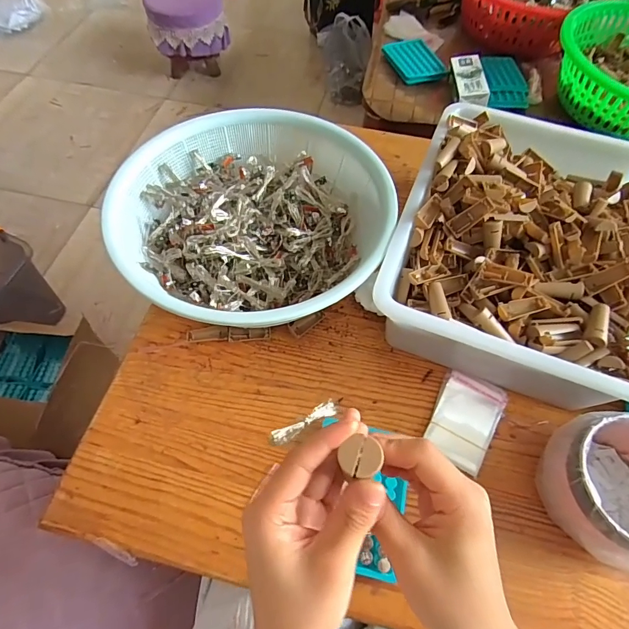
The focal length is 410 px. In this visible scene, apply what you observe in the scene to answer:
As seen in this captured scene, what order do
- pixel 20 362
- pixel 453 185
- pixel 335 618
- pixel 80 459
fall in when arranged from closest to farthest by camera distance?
pixel 335 618 < pixel 80 459 < pixel 453 185 < pixel 20 362

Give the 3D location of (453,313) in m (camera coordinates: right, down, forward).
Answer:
(0.151, -0.001, 0.439)

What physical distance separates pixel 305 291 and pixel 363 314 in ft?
0.299

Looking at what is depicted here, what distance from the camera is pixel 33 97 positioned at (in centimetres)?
146.8

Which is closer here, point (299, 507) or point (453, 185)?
point (299, 507)

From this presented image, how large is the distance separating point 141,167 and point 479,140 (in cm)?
42.8

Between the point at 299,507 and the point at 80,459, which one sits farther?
the point at 80,459

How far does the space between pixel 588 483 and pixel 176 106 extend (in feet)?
5.463

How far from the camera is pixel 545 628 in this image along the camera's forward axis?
0.360m

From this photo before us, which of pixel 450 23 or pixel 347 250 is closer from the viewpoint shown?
pixel 347 250

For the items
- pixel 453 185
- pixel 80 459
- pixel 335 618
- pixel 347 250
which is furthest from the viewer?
pixel 347 250

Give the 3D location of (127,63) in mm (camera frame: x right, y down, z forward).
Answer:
(-735, -986, 1593)

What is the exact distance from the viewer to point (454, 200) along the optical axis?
19.09 inches

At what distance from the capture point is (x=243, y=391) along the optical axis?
1.539ft

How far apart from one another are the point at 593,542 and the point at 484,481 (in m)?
0.098

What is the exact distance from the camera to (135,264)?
45.0cm

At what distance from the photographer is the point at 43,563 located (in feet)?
1.509

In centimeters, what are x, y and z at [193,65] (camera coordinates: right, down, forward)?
(-47.8, -98.6, 160.7)

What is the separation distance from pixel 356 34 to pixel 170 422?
1.458 metres

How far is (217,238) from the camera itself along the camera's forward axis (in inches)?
19.50

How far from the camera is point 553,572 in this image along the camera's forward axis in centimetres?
38.2

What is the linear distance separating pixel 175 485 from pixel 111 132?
4.760 feet

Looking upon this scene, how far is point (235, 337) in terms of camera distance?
49.5 centimetres
